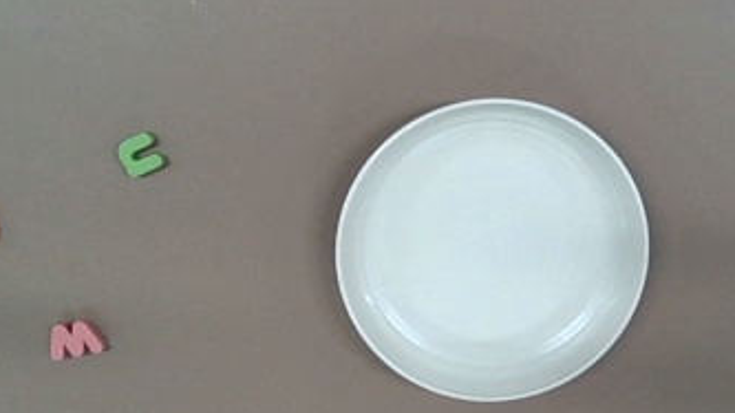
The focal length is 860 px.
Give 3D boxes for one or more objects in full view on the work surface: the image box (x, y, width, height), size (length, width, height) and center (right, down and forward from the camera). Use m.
- white plate: [335, 99, 314, 303], [0.194, 0.194, 0.018], [0.080, 0.031, 0.551] m

